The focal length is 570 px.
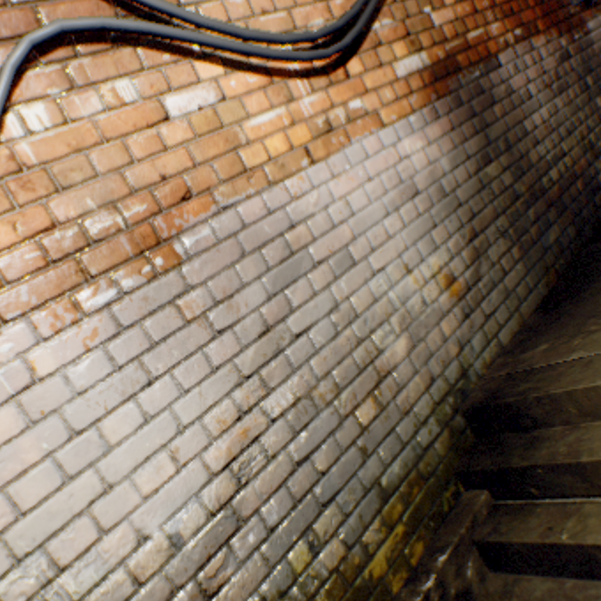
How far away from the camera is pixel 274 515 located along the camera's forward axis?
187 cm

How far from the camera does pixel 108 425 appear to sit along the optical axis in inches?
61.8

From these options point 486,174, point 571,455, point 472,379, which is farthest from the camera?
point 486,174

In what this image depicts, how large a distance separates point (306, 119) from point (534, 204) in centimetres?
193

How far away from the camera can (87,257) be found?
1.69 meters

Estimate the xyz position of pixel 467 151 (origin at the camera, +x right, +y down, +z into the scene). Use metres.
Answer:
(0.90, -0.81, 3.53)

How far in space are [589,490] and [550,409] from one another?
0.36 m

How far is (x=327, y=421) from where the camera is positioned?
217 centimetres

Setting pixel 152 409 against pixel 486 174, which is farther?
pixel 486 174

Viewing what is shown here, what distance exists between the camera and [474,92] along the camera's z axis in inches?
149

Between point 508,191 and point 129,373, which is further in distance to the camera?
point 508,191

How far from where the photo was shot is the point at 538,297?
141 inches

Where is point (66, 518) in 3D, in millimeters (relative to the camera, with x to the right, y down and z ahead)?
(-639, 597, 1403)

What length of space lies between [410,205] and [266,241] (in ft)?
3.36

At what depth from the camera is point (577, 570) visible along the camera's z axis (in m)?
2.12

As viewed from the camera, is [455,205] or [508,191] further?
[508,191]

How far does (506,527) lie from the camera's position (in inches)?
91.3

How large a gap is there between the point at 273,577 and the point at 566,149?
384 centimetres

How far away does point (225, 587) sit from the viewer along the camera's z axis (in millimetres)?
1662

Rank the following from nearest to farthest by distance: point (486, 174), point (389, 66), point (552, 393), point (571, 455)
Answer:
point (571, 455) → point (552, 393) → point (389, 66) → point (486, 174)

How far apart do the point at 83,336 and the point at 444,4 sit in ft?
10.6

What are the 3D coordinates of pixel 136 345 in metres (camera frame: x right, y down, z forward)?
(-0.52, 0.15, 1.71)

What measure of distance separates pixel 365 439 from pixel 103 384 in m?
1.12
